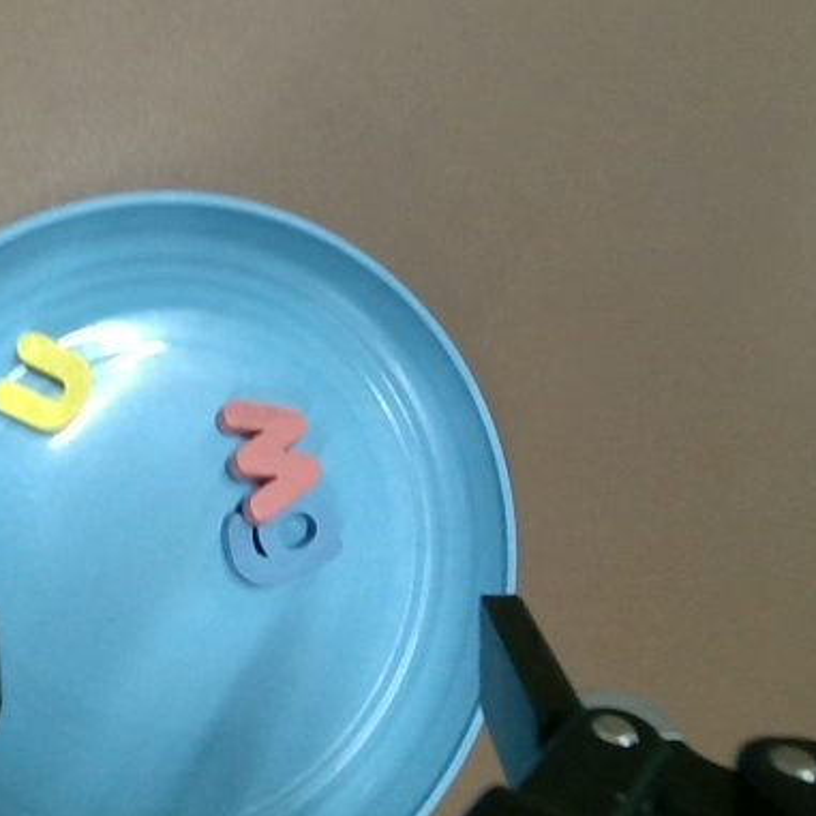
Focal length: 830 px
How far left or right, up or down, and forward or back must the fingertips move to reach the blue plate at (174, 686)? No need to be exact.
2 cm to the left / 5 cm down / 6 cm forward
